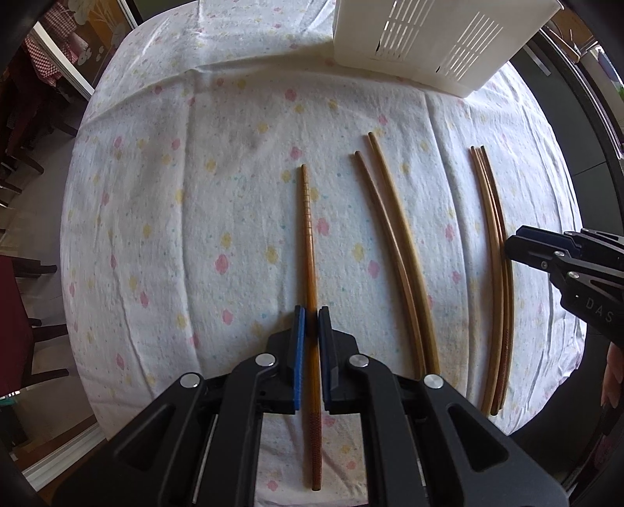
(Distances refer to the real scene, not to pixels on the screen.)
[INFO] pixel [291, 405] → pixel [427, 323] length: 10.2 cm
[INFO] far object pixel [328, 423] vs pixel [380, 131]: Pixel [380, 131]
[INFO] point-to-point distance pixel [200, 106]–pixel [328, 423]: 23.5 cm
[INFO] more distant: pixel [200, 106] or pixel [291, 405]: Pixel [200, 106]
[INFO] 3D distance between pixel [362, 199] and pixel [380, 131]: 5.5 cm
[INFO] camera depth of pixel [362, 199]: 13.9 cm
